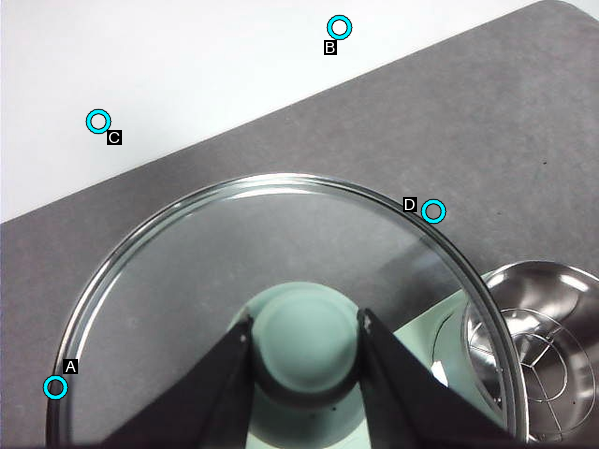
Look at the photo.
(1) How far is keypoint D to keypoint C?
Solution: approx. 0.429 m
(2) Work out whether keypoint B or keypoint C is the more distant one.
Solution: keypoint B
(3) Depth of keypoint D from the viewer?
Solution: approx. 0.566 m
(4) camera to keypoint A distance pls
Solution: approx. 0.136 m
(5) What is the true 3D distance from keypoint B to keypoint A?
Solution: approx. 0.582 m
